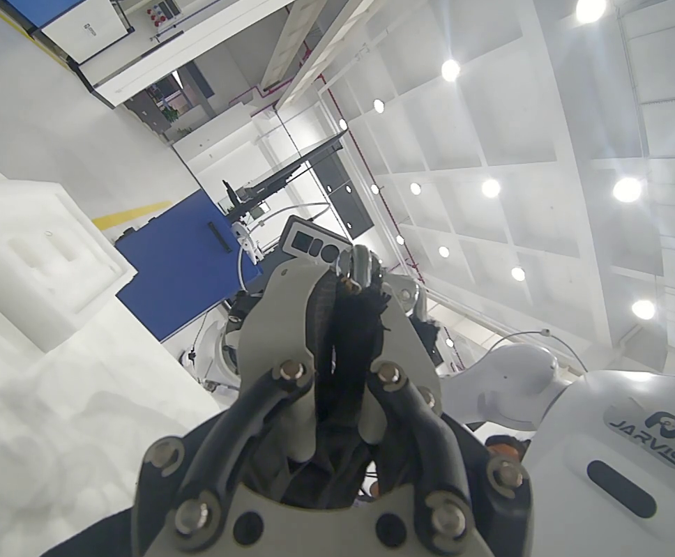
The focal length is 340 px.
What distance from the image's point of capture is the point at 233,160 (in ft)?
24.41

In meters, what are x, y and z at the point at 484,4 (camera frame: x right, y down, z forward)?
(1.591, -2.967, 3.625)

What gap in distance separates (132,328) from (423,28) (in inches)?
216.92

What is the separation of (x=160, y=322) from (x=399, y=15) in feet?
17.99

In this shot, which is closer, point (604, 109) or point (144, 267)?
point (144, 267)

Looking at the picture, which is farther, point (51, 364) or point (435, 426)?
point (51, 364)

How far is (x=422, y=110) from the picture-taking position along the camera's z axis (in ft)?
17.91

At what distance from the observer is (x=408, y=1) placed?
4.52 m

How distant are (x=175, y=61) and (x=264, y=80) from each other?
278.7cm

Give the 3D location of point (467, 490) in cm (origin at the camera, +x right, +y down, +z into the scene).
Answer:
(2.6, 4.2, 6.4)

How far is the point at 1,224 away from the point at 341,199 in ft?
25.77

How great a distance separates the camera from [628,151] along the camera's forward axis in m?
3.12

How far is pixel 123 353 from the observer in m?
0.49

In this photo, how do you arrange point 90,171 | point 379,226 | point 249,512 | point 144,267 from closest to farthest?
point 249,512 → point 144,267 → point 90,171 → point 379,226

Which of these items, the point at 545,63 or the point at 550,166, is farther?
the point at 550,166

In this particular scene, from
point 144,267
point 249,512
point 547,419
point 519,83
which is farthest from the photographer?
point 519,83

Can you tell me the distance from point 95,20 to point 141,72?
1.00 m

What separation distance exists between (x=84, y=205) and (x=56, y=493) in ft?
9.18

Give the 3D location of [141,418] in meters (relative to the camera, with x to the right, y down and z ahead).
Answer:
(-0.266, 0.190, 0.425)

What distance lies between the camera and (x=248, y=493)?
0.207 feet

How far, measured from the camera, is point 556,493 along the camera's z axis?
1.172 ft

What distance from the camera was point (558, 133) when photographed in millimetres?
3581

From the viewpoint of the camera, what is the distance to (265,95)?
24.772ft
